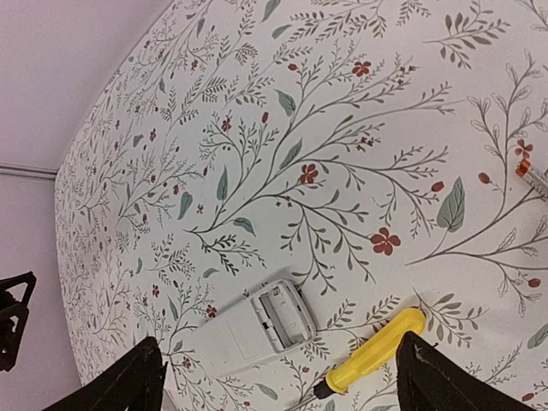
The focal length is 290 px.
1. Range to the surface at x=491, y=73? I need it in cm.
roughly 14.0 cm
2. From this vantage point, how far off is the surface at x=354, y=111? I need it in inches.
roughly 7.8 in
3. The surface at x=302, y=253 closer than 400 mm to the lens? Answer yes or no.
yes
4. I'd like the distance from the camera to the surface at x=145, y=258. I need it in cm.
roughly 34.7 cm
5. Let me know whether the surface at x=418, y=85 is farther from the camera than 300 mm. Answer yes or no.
no
